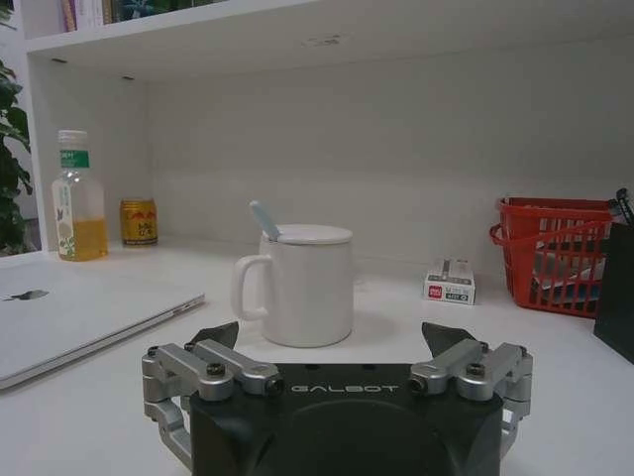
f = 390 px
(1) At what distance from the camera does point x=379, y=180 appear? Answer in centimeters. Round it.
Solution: 65 cm
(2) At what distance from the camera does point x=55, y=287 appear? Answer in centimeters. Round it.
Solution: 44 cm
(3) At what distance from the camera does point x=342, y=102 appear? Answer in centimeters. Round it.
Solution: 65 cm
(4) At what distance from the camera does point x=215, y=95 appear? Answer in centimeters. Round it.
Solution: 76 cm
